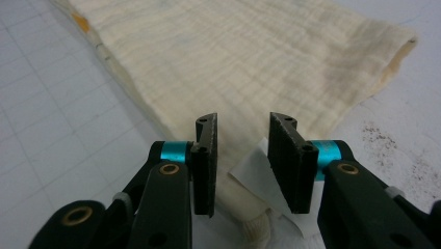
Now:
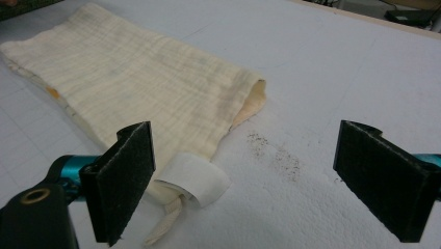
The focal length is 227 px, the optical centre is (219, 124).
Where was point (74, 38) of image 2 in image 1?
out of view
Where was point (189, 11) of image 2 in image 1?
out of view
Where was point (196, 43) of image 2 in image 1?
out of view
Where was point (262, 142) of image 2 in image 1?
[387, 144]
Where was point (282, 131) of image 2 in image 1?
[416, 129]
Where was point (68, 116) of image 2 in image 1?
[100, 60]
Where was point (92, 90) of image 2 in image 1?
[133, 26]
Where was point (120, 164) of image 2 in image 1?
on the gripper
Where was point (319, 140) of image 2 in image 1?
out of view
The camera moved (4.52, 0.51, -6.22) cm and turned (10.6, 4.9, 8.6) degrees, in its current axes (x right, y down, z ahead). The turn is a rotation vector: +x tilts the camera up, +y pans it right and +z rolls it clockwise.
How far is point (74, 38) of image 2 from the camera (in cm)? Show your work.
Same point in image 1: out of view, so can't triangulate
Estimated depth ≈ 30.4 cm
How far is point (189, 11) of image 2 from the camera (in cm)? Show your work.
Same point in image 1: out of view, so can't triangulate
Estimated depth ≈ 36.0 cm
